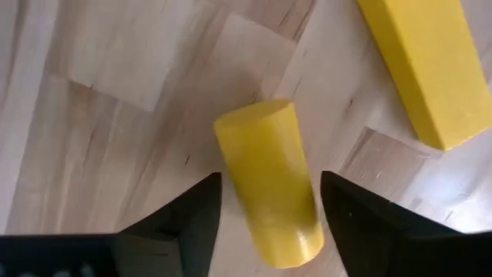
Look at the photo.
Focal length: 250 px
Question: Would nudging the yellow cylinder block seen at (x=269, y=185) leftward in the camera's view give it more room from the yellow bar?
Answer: yes

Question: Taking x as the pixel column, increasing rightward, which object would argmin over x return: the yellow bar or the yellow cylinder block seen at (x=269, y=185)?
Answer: the yellow cylinder block

